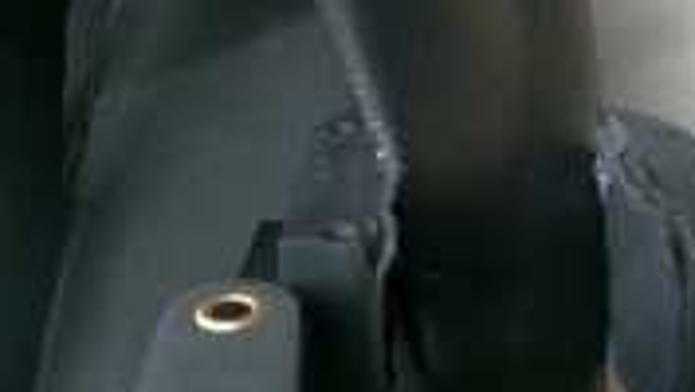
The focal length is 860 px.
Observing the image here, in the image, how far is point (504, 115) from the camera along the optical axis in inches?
3.69

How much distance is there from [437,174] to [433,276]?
10mm

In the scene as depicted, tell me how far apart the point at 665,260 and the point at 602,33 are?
0.462 ft

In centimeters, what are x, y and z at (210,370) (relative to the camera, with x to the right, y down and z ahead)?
(-1.0, 1.3, 6.5)

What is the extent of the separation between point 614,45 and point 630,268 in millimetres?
128

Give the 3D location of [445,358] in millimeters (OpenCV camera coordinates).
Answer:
(10, 16, 88)

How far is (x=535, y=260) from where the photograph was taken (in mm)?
93

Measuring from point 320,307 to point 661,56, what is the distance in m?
0.145

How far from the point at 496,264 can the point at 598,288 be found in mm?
14

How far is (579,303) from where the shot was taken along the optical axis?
0.095 m

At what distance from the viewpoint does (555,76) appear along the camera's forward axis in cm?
10.4

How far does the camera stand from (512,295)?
0.091 metres

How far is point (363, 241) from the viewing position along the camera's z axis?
0.075 metres

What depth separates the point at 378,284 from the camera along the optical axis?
0.250 ft

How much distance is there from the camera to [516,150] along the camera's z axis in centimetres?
9.4

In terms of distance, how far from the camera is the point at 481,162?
0.298 ft

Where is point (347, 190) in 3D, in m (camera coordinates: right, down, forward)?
(0.000, -0.001, 0.084)
